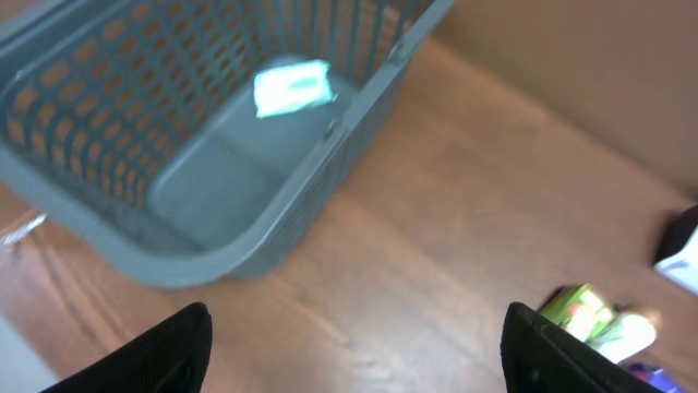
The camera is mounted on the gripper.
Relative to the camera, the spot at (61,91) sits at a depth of thirty-four centimetres.
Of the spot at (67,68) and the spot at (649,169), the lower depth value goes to the spot at (67,68).
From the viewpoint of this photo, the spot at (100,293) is forty-eight centimetres away.
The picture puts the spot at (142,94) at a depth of forty-three centimetres.
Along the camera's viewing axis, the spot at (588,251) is fifty-five centimetres out.
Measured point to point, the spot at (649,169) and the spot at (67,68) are eighty-five centimetres apart.
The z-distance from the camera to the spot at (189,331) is nine centimetres.
